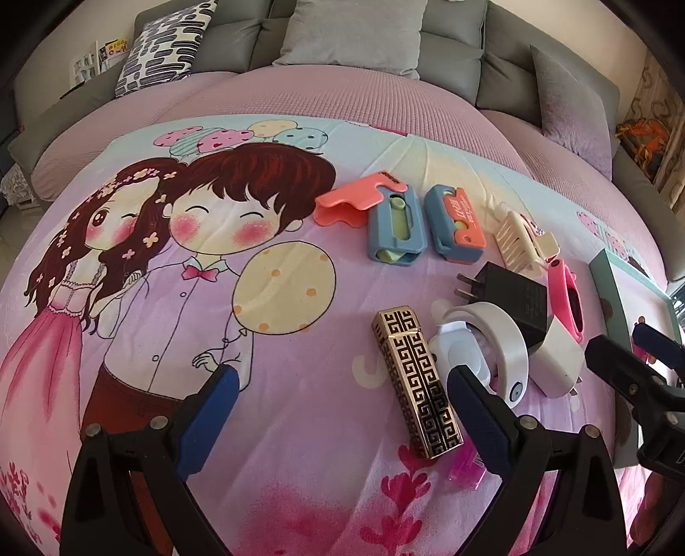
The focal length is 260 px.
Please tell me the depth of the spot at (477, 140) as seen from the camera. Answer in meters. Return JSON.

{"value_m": 0.338}

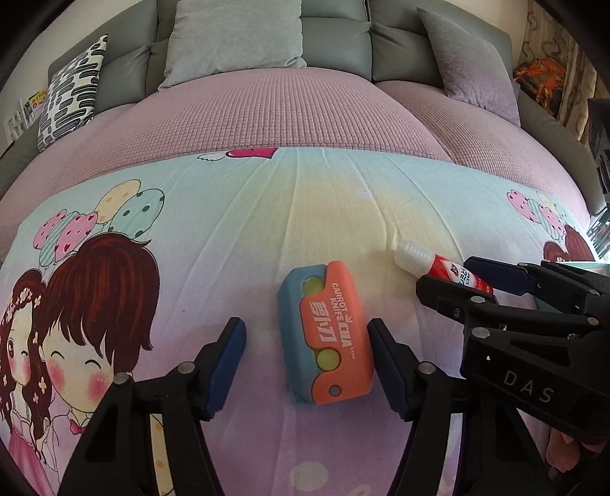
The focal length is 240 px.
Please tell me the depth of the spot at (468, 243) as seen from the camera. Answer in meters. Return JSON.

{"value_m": 0.154}

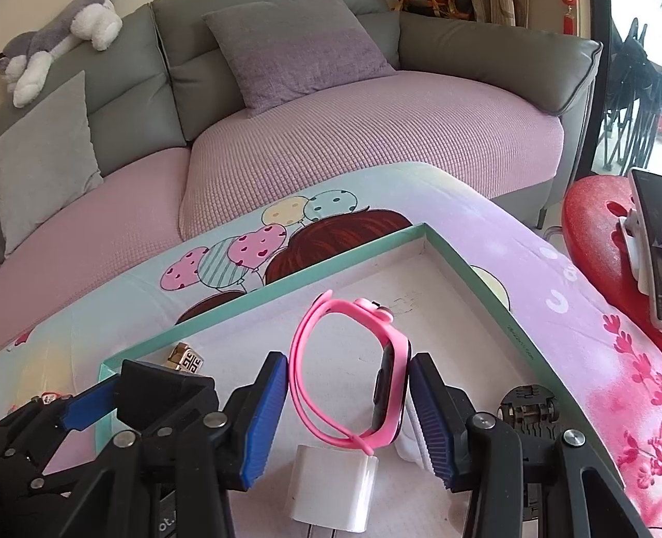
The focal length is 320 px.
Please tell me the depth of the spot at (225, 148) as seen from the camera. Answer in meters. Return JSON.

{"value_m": 0.546}

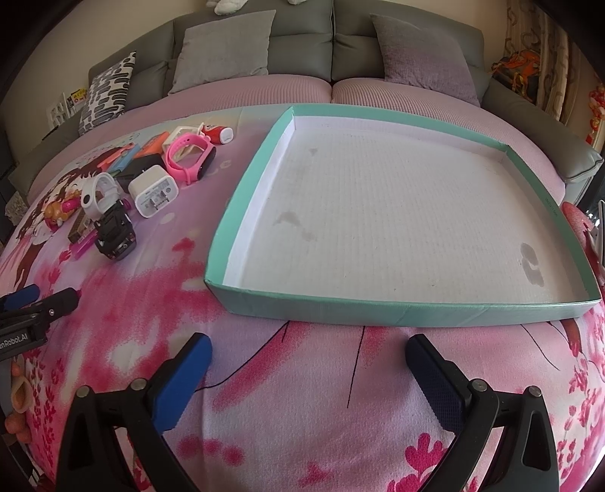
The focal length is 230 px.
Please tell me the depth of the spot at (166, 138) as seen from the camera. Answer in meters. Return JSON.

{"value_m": 0.242}

